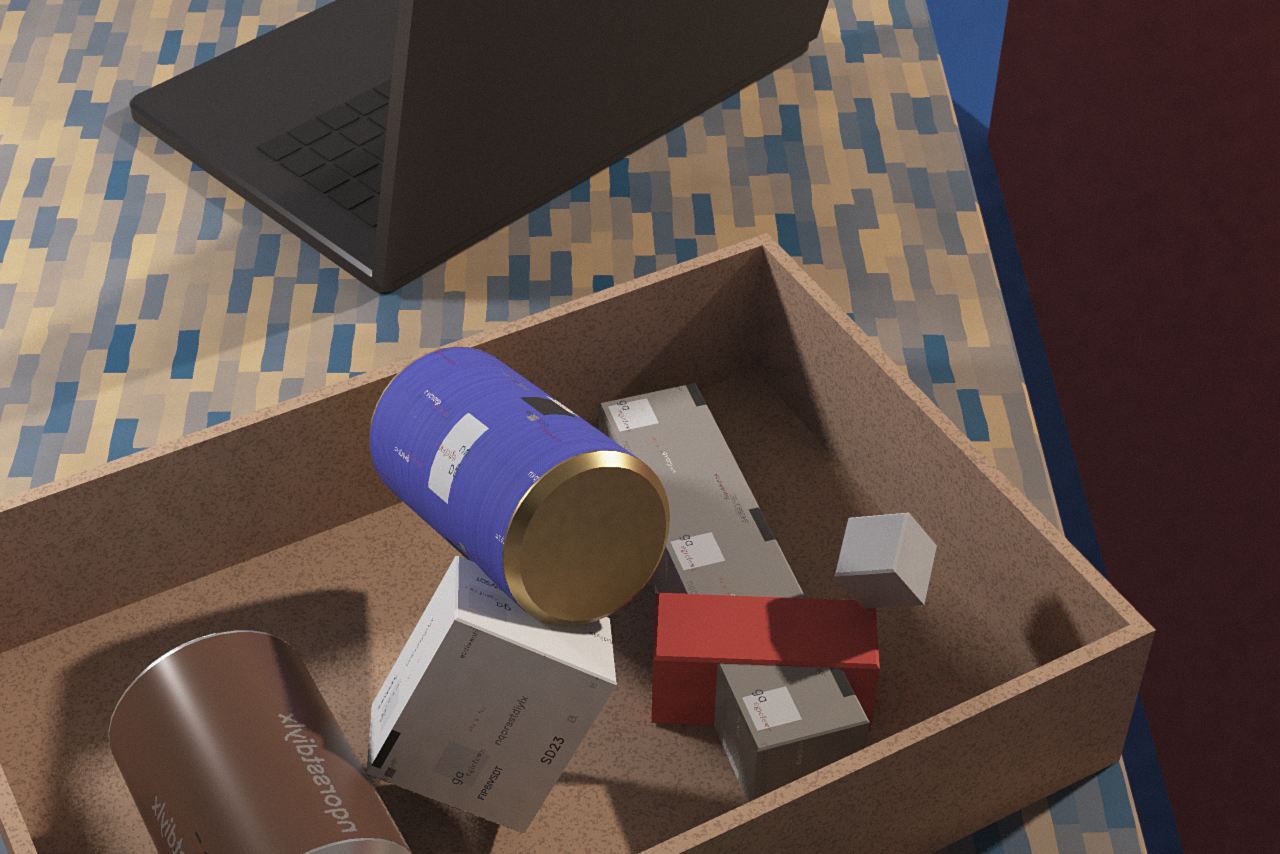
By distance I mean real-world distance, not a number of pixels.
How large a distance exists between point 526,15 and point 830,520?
25.7 centimetres

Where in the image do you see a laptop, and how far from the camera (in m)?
[455, 110], 0.900 m

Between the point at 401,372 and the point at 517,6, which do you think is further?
the point at 517,6

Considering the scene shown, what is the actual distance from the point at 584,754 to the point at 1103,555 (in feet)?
4.719

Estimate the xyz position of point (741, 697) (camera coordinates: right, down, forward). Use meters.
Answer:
(0.037, 0.098, 0.740)

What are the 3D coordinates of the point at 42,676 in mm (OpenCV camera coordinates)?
(-233, 97, 793)

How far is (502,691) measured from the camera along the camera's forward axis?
698 millimetres

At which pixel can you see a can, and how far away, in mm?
(520, 485), 691 mm

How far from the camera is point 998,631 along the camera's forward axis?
0.808 meters

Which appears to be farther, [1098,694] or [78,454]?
[78,454]

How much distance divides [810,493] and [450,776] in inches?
9.06

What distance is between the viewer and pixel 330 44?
1105 mm

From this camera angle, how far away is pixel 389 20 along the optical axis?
1123 millimetres

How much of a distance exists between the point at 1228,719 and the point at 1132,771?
0.716 feet

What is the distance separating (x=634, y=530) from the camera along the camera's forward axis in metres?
0.710

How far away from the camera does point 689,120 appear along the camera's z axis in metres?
1.076

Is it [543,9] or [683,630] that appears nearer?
[683,630]

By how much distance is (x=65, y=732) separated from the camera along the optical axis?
30.46 inches

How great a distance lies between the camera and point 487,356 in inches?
30.85
